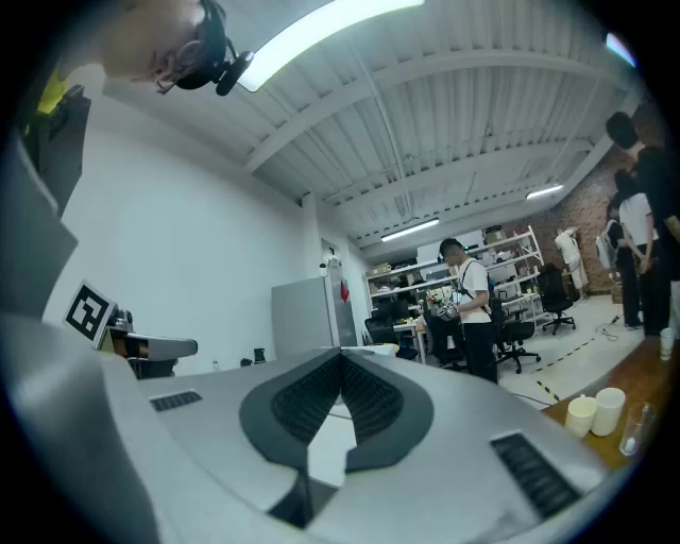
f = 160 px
Input: Is the spot at pixel 290,311 at less than 9 feet from the camera? Write 1 for yes and 0 for no.
Output: 1
Input: Which is closer to where the photo was taken from, the spot at pixel 245,226 or the spot at pixel 321,221?
Output: The spot at pixel 245,226
Input: Quick one: depth of the spot at pixel 215,328? (Unit: feet) Say it as you would aloud.
Output: Three feet
Input: Which one is more distant from the lens: the spot at pixel 441,350 or the spot at pixel 402,321?
Output: The spot at pixel 402,321
Input: Say the depth of the spot at pixel 318,211. (Unit: feet) Say it as you would aloud.
Output: Seven feet
Input: what's the real distance the spot at pixel 402,321 to the spot at pixel 245,226
(Unit: feet) Say it as you would aloud.
Output: Ten feet
